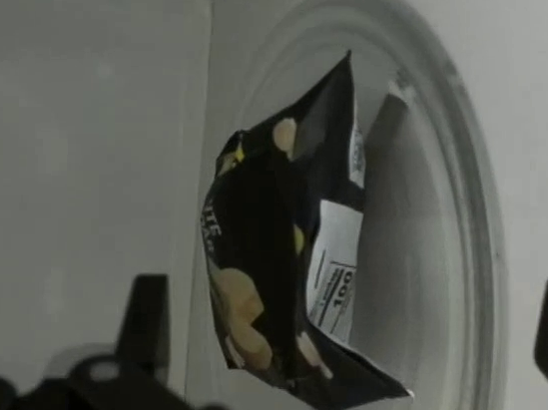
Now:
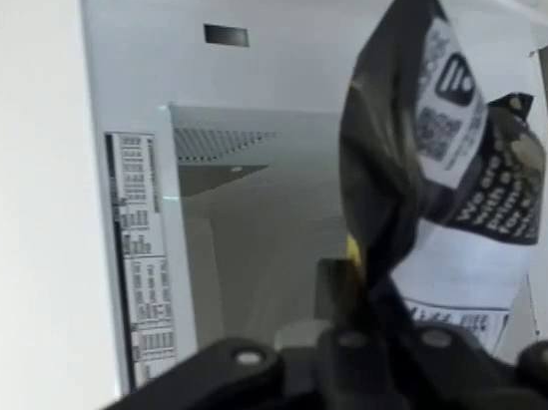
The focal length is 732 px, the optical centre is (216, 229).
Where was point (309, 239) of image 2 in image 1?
[299, 31]
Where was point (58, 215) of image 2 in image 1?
out of view
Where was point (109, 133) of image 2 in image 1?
out of view
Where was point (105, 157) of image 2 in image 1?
out of view
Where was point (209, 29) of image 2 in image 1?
out of view
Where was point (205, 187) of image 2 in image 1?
out of view
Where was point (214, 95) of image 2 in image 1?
out of view
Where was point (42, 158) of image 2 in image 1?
out of view
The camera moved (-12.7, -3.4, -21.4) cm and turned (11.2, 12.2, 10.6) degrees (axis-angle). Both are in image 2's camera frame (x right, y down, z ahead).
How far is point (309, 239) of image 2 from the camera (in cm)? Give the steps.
Same point in image 1: (299, 31)
Lens distortion: small
With the camera's turn undone = (299, 31) rotated by (-11.2, -12.2, -10.6) degrees = (119, 181)
Shift in x = 119 - 309 = -190 px
Pixels from centre = 119 - 216 = -97 px
Depth = (focal length * move right - pixels from centre * move ahead) / shift = (732 * (-12.7) - (-97) * (-21.4)) / (-190) = (-9296.4 - 2075.8) / (-190) = -11372.2 / (-190) = 59.9 cm
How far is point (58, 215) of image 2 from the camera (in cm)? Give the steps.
Same point in image 1: out of view, so can't triangulate
Depth by eye ~ 32.9 cm
